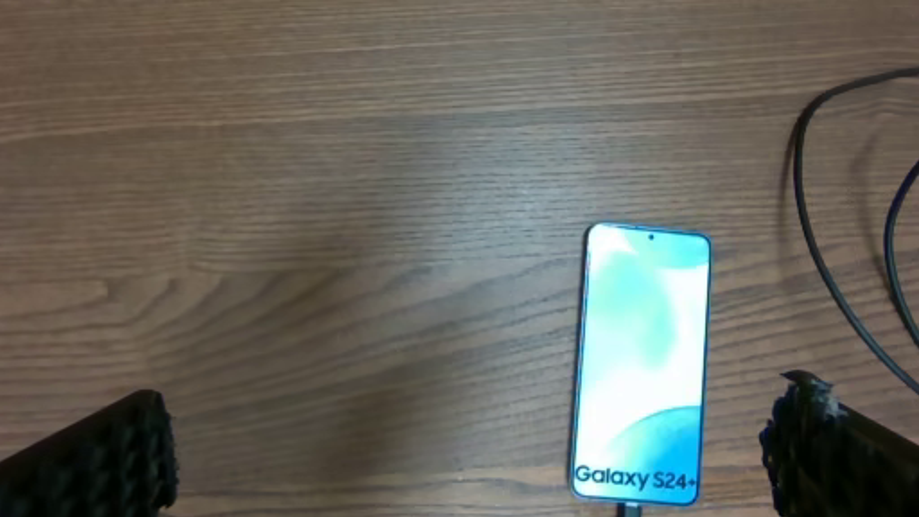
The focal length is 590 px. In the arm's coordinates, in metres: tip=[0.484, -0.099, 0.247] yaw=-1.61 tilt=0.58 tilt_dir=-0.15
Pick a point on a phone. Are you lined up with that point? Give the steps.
Phone: at (641, 358)
Where the gripper would land: (420, 327)
Error right in the picture ≈ 0.129 m
Error up in the picture ≈ -0.016 m
Picture right, in the arm's axes = (cos(yaw), sin(yaw)) = (cos(-1.61), sin(-1.61)) = (-0.039, -0.999)
Picture up, in the arm's axes = (-sin(yaw), cos(yaw)) = (0.999, -0.039)
Move = error right * picture right + error up * picture up = 0.129 * (-0.039, -0.999) + (-0.016) * (0.999, -0.039) = (-0.021, -0.128) m
Target = tip + move = (0.484, -0.099) + (-0.021, -0.128) = (0.463, -0.227) m
Distance to move = sqrt((-0.021)^2 + (-0.128)^2) = 0.130 m
Lined up (within 0.02 m)? 0.130 >= 0.02, so no
